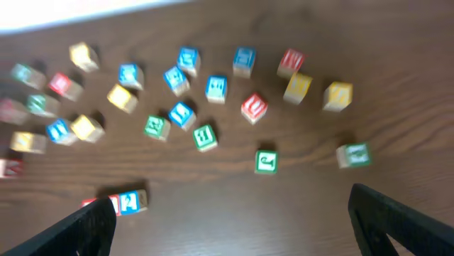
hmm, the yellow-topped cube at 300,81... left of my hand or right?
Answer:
right
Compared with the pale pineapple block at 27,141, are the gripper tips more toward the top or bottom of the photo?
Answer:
bottom
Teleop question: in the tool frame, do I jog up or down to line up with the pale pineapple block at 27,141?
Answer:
down
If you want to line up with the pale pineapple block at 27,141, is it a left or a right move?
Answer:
left
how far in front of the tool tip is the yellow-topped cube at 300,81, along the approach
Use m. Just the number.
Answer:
0.287
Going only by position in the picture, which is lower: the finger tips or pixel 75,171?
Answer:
the finger tips
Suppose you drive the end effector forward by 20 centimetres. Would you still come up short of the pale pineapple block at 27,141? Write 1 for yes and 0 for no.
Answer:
1
